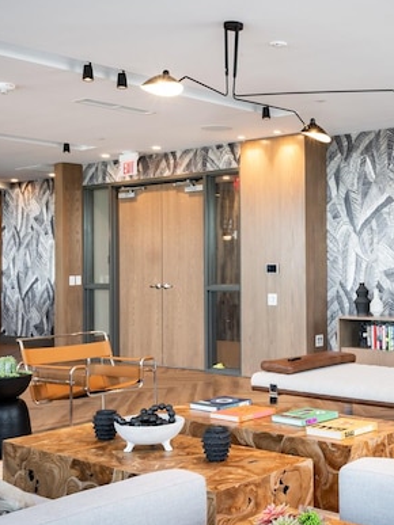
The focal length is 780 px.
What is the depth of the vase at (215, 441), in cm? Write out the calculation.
Endpoints: (216, 425), (216, 462)
Actual size: about 16.5 cm
Apparent size = 462 - 425 = 37 px
Depth = focal length * actual size / apparent size = 780 * 16.5 / 37 = 347.8 cm
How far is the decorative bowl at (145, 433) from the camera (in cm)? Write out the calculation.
Endpoints: (115, 429), (185, 421)
Actual size: about 33.0 cm
Apparent size = sqrt((185 - 115)^2 + (429 - 421)^2) = 70 px
Depth = focal length * actual size / apparent size = 780 * 33.0 / 70 = 367.7 cm
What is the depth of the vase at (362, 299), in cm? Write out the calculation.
Endpoints: (363, 282), (361, 316)
Actual size: about 36.1 cm
Apparent size = sqrt((363 - 361)^2 + (316 - 282)^2) = 34 px
Depth = focal length * actual size / apparent size = 780 * 36.1 / 34 = 828.2 cm
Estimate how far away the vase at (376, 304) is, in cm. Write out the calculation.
Endpoints: (376, 288), (377, 316)
Actual size: about 29.8 cm
Apparent size = sqrt((377 - 376)^2 + (316 - 288)^2) = 28 px
Depth = focal length * actual size / apparent size = 780 * 29.8 / 28 = 830.1 cm
